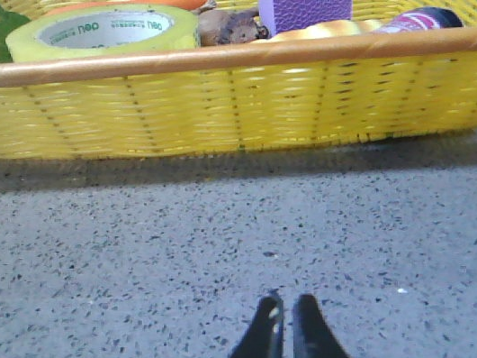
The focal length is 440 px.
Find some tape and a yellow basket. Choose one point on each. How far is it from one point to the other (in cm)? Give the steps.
Tape: at (118, 29), depth ~ 31.1 cm
Yellow basket: at (347, 89), depth ~ 20.4 cm
Offset in the image plane ~ 16.1 cm
Depth offset = 31.1 - 20.4 = 10.7 cm
Straight-line distance = sqrt(offset in the image plane**2 + depth offset**2) = sqrt(16.1**2 + 10.7**2) = 19.3 cm
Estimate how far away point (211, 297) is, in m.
0.174
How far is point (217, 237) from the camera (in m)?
0.201
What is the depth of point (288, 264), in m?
0.186
